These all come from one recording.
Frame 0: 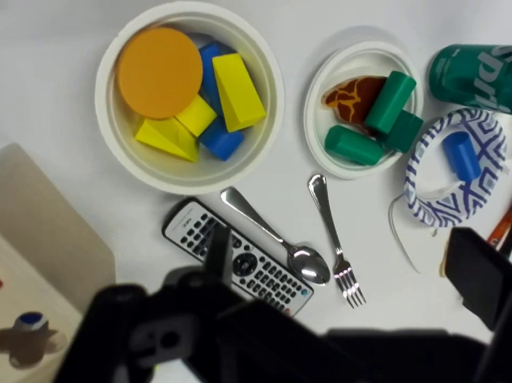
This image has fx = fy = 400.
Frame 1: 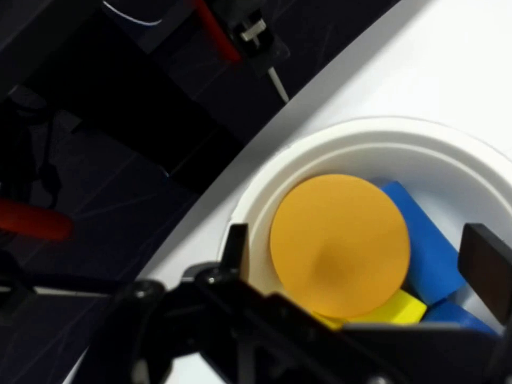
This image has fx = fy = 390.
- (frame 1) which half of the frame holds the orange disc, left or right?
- Right
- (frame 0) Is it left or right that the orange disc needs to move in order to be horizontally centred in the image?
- Right
